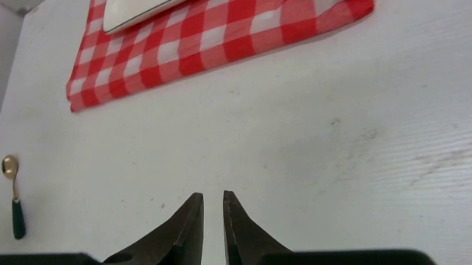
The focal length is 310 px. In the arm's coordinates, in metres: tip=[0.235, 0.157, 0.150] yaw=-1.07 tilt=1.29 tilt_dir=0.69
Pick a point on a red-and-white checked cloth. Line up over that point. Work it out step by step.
Red-and-white checked cloth: at (239, 20)
Spot straight below the gripper: (308, 227)
Gap right in the image: about -0.039 m
Gap up in the image: about 0.213 m
Image right, in the arm's axes = (cos(yaw), sin(yaw)) = (cos(-1.07), sin(-1.07)) = (0.480, -0.877)
Image up, in the arm's axes = (-sin(yaw), cos(yaw)) = (0.877, 0.480)
Move = gap right * image right + gap up * image up = -0.039 * (0.480, -0.877) + 0.213 * (0.877, 0.480) = (0.168, 0.136) m
Target = tip + move = (0.235, 0.157) + (0.168, 0.136) = (0.403, 0.293) m
Length of the move = sqrt(0.168^2 + 0.136^2) = 0.216 m
Lined up before the move (within 0.02 m)? 0.216 >= 0.02, so no
